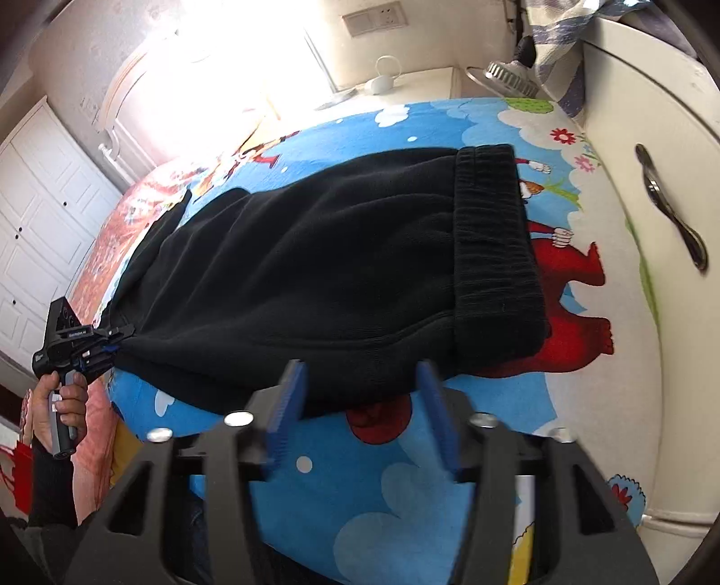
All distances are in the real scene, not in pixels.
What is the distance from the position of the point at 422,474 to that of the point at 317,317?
0.124 m

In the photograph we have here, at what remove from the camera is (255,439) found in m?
0.069

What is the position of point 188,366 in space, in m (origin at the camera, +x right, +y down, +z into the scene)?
(-0.154, 0.060, 0.206)

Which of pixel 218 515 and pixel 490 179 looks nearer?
pixel 218 515

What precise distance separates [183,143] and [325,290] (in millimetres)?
1378

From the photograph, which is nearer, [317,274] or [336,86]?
[317,274]

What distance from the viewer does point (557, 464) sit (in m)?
0.052

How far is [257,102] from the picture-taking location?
2.422 feet

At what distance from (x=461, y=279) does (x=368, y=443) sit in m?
0.116

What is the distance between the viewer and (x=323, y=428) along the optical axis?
17.6 cm

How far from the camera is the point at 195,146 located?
0.974 m

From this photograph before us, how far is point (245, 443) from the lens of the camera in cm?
6.7

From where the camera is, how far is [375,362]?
16.1cm

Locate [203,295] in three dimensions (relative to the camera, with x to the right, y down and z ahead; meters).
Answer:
(-0.156, -0.003, 0.241)

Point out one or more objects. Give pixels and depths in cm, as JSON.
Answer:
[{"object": "cartoon bedsheet", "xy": [405, 495], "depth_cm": 13.5}]

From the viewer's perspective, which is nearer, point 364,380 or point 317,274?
point 364,380

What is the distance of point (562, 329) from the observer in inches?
5.80

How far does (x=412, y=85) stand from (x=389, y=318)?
0.656 metres
